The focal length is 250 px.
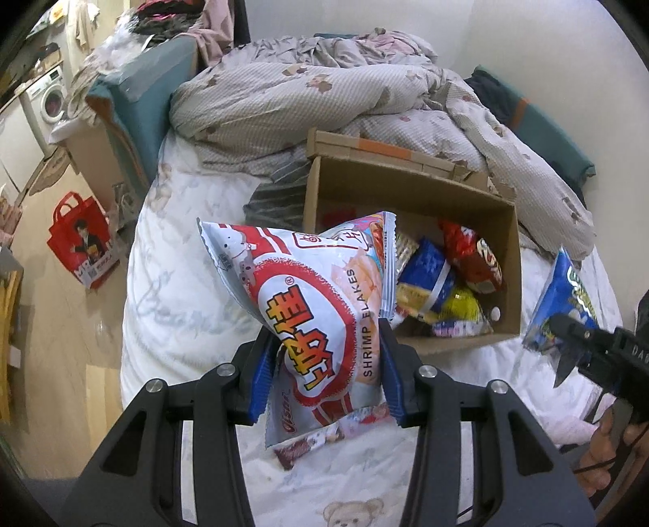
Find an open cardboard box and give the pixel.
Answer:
[514, 260]

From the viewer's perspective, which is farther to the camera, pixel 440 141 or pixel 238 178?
pixel 440 141

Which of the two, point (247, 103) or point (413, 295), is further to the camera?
point (247, 103)

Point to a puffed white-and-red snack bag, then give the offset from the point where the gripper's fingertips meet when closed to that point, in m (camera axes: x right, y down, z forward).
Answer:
(321, 320), offset (-0.002, -0.013, -0.043)

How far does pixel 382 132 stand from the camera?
0.47m

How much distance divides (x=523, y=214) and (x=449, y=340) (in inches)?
14.96

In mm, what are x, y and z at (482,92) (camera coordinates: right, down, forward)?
(774, -827, 841)

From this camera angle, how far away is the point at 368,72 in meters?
0.38

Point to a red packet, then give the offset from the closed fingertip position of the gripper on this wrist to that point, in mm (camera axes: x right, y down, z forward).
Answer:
(473, 256), offset (171, -40, 124)

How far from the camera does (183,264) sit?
0.31 meters

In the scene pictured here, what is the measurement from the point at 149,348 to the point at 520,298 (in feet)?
1.57

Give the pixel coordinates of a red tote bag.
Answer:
[81,239]

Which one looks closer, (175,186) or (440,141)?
(175,186)

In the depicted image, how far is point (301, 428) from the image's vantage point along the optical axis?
0.09m

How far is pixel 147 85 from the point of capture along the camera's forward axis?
27.9 centimetres

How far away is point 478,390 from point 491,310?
0.31 m

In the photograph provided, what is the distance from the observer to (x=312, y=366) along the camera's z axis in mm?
86

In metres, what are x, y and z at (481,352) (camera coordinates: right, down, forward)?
(0.236, 0.140, 0.307)

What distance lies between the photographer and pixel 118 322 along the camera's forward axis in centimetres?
62.1

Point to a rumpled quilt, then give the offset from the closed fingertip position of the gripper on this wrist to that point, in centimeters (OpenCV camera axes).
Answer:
[325, 106], offset (-0.1, -29.8, 23.9)

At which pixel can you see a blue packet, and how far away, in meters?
[430,270], 0.290 meters

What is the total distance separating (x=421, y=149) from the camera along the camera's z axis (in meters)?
0.48

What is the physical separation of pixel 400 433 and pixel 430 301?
6.65 inches
